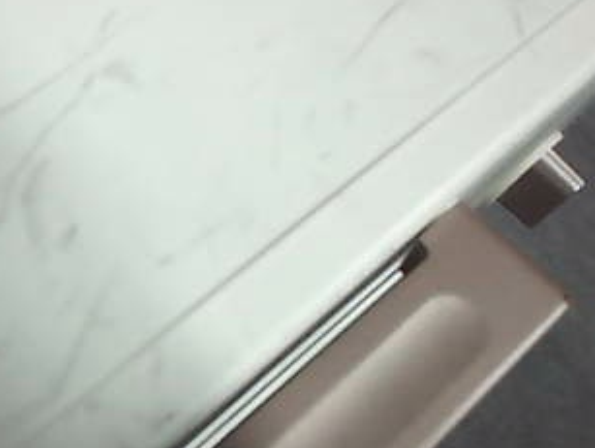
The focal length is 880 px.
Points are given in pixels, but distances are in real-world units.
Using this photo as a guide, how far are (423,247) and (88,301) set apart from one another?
6.2 centimetres

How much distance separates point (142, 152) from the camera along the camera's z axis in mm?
137

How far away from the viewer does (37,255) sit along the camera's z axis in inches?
4.91

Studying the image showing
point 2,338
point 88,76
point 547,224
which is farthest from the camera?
point 547,224

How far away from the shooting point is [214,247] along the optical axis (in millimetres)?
133

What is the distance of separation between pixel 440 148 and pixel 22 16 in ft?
0.237

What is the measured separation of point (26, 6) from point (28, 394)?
6.5 cm

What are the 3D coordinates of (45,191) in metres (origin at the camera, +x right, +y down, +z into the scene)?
(-0.038, -0.005, 0.130)

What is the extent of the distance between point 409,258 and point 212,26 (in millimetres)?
52

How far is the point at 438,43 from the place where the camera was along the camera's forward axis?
0.161 meters

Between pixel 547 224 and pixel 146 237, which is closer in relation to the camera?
pixel 146 237

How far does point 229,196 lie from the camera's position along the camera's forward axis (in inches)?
5.40

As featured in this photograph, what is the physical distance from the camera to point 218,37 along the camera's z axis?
0.492ft

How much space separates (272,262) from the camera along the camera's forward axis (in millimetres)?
134

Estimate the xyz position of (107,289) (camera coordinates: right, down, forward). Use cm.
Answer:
(-2.7, 1.0, 12.5)

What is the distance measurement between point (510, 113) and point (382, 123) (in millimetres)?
24

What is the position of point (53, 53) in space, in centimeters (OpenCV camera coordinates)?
(-3.9, -2.8, 14.0)

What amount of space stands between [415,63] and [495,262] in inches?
1.48

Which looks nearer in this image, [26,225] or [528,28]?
[26,225]

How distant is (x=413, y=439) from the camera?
14.0 centimetres

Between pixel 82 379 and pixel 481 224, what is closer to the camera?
pixel 82 379

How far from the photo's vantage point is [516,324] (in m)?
0.154

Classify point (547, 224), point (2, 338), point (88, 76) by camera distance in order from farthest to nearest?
1. point (547, 224)
2. point (88, 76)
3. point (2, 338)
